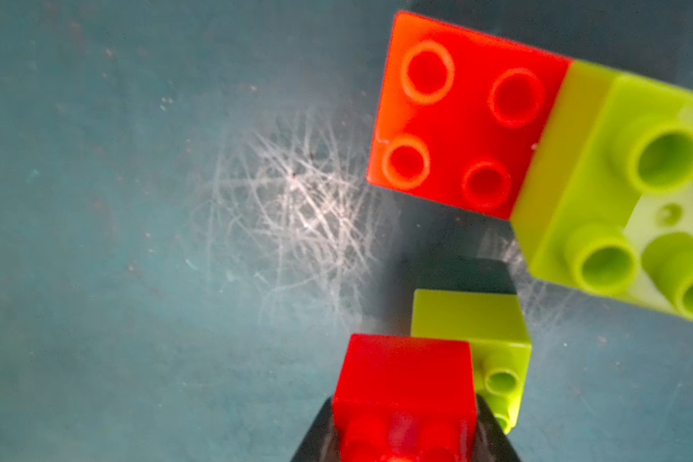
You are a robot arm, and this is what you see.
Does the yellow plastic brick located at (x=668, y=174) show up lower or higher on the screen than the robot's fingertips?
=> higher
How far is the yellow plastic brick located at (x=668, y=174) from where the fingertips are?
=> approx. 3.2 inches
